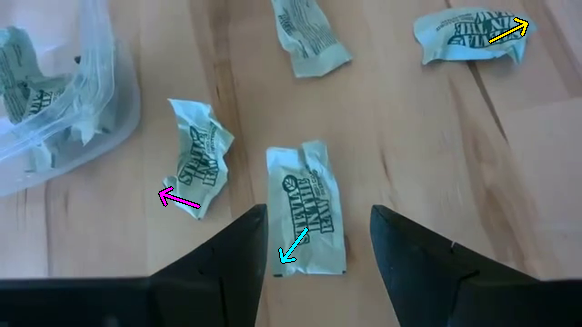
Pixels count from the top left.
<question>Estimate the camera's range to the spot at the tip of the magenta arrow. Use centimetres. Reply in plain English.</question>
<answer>About 14.8 cm.</answer>
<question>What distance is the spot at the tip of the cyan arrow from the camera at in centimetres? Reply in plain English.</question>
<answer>Depth: 13.0 cm.</answer>
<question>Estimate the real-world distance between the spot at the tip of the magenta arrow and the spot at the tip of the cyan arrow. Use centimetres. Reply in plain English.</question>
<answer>It's about 7.1 cm.</answer>
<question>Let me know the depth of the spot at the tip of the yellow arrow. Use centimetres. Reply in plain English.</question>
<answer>The camera is 13.1 cm from the spot at the tip of the yellow arrow.</answer>
